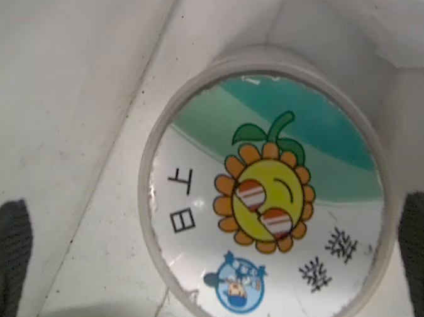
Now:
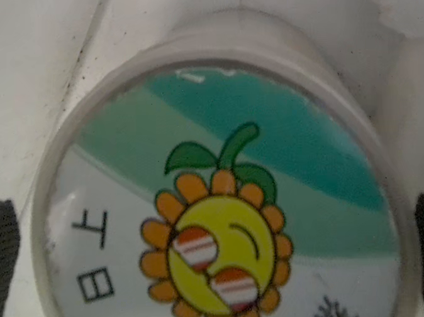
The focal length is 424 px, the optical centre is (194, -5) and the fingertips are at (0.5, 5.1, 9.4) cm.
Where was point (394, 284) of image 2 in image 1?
[380, 219]
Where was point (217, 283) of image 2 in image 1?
[264, 219]
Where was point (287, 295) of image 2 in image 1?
[310, 226]
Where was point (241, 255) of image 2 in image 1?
[281, 199]
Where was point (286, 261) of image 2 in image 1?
[310, 203]
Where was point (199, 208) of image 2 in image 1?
[254, 167]
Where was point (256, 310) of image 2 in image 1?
[290, 237]
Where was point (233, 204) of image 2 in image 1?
[276, 165]
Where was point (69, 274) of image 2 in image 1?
[164, 212]
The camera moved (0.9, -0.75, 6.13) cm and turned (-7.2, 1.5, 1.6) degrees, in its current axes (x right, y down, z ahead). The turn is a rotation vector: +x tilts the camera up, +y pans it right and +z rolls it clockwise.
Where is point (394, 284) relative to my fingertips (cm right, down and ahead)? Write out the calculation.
In image 1: (380, 219)
Lens distortion: small
Corrected for the turn = (380, 219) rotated by (7.2, -1.5, -1.6) degrees = (362, 148)
Disparity in y = 148 − 284 = -136 px
Pixels from centre = 148 − (-5) = 153 px
Depth = (focal length × move down − pixels from centre × move ahead) / disparity = (424 × (-0.75) − 153 × 6.13) / (-136) = (-318 − 937.89) / (-136) = -1255.89 / (-136) = 9.2 cm
Right of the camera ≈ 4.4 cm
Down from the camera ≈ 5.9 cm
Offset = (right, down, depth) − fingertips = (4.4, 5.9, 9.2) − (0.5, 5.1, 9.4) = (3.9, 0.8, -0.2) cm
Would closing now pinch that exact spot? maybe
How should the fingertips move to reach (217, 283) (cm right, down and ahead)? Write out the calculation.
In image 1: (264, 219)
Lens distortion: small
Corrected for the turn = (264, 219) rotated by (7.2, -1.5, -1.6) degrees = (254, 152)
Disparity in y = 152 − 283 = -131 px
Pixels from centre = 152 − (-5) = 157 px
Depth = (focal length × move down − pixels from centre × move ahead) / disparity = (424 × (-0.75) − 157 × 6.13) / (-131) = (-318 − 962.41) / (-131) = -1280.41 / (-131) = 9.8 cm
Right of the camera ≈ 0.5 cm
Down from the camera ≈ 6.2 cm
Offset = (right, down, depth) − fingertips = (0.5, 6.2, 9.8) − (0.5, 5.1, 9.4) = (0.0, 1.1, 0.4) cm
Would closing now pinch that exact spot? maybe
